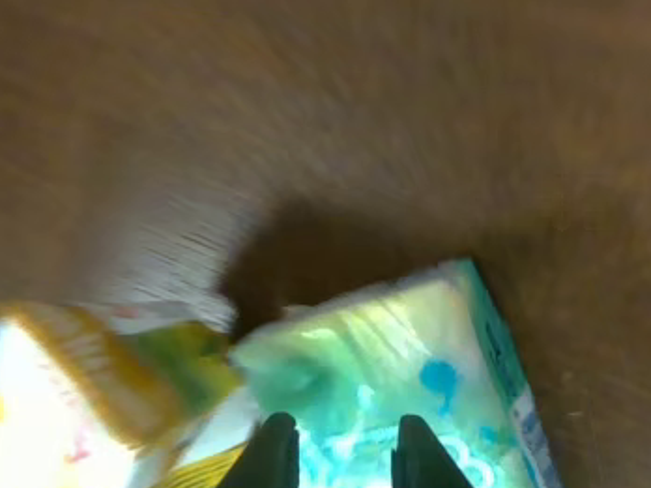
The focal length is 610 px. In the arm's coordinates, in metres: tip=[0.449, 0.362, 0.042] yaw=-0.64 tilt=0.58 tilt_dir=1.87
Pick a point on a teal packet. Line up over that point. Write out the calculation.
Teal packet: pixel (395, 352)
Going straight down, the gripper lands at: (397, 396)
Error right in the picture ≈ -0.002 m
Error up in the picture ≈ 0.009 m
Picture right, in the arm's axes = (cos(yaw), sin(yaw)) = (cos(-0.64), sin(-0.64)) = (0.802, -0.597)
Picture up, in the arm's axes = (-sin(yaw), cos(yaw)) = (0.597, 0.802)
Move = error right * picture right + error up * picture up = -0.002 * (0.802, -0.597) + 0.009 * (0.597, 0.802) = (0.004, 0.008) m
Goal = tip + move = (0.449, 0.362) + (0.004, 0.008) = (0.453, 0.370) m
Length of the move = sqrt(0.004^2 + 0.008^2) = 0.009 m
Lined up before moving (within 0.02 m)? 0.009 < 0.02, so yes
